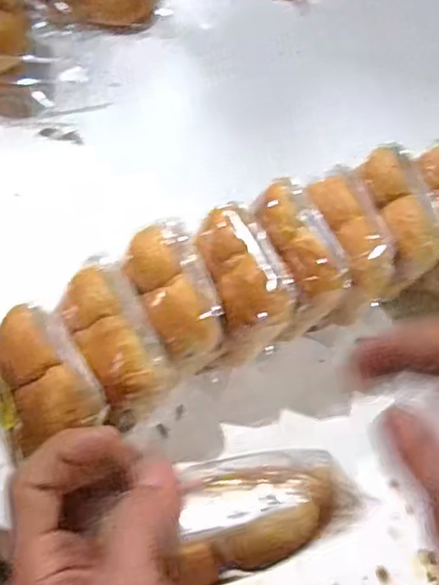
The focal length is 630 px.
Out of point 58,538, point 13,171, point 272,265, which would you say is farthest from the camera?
point 13,171

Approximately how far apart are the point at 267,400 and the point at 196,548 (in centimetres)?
25.8

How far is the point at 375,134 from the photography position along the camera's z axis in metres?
0.647

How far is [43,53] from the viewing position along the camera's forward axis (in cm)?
64.3

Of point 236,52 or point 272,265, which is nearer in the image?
point 272,265

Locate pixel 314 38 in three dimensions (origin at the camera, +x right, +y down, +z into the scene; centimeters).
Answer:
(10.7, -28.5, 68.8)

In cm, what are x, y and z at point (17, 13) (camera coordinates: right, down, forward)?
(-19.8, -27.4, 62.0)

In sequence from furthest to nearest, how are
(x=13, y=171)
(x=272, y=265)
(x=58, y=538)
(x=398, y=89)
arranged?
1. (x=398, y=89)
2. (x=13, y=171)
3. (x=272, y=265)
4. (x=58, y=538)

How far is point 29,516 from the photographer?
263 millimetres

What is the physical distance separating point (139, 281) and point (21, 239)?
16.6cm

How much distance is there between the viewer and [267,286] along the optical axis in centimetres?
42.8

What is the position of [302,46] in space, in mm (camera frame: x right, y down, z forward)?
(91, -273, 680)

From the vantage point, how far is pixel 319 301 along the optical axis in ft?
1.468

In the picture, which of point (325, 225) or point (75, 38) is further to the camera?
point (75, 38)

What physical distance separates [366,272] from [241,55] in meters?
0.329

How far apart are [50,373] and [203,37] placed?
42.8 centimetres

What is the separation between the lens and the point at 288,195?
45.9cm

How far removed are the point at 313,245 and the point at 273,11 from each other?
377 millimetres

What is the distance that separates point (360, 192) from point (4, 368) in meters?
0.282

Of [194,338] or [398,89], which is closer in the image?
[194,338]

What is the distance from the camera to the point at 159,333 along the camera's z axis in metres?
0.447

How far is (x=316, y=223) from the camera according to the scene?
451 millimetres

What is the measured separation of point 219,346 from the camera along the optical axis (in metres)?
0.454
